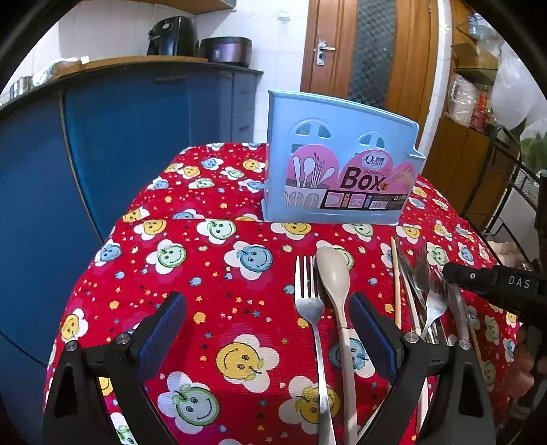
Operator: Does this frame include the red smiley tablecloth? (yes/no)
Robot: Yes
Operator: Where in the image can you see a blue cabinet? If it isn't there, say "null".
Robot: (103,154)
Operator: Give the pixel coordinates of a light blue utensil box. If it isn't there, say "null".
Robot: (342,178)
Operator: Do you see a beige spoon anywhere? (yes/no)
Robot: Yes
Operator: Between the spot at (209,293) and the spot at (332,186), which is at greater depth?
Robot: The spot at (332,186)
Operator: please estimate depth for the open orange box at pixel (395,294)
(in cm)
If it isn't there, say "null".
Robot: null
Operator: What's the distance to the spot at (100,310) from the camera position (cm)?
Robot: Roughly 12.2 centimeters
